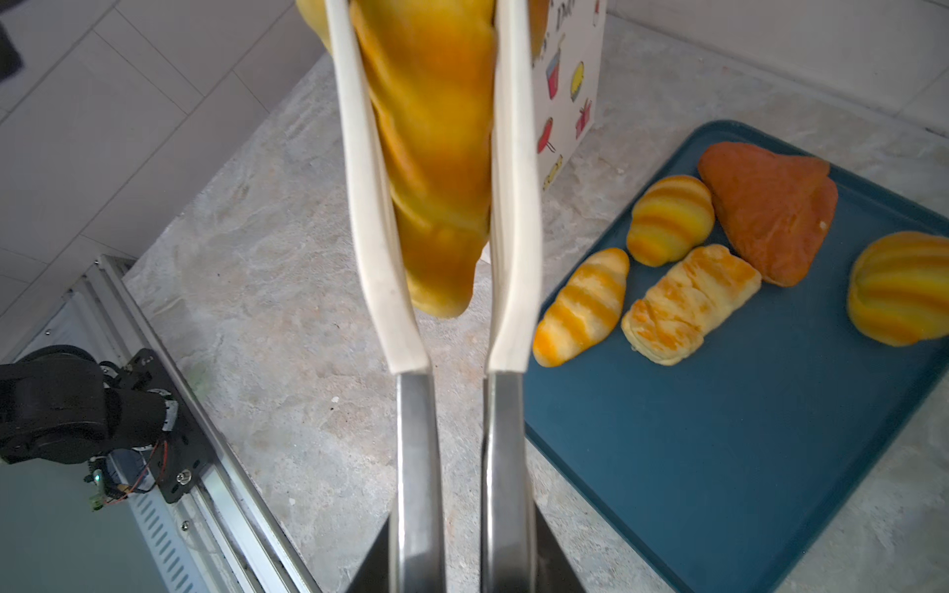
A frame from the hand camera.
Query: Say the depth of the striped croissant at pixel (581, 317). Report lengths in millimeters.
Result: 314 millimeters.
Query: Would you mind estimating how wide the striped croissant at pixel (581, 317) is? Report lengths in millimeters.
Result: 59 millimeters.
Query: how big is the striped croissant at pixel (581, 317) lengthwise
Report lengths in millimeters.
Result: 132 millimeters.
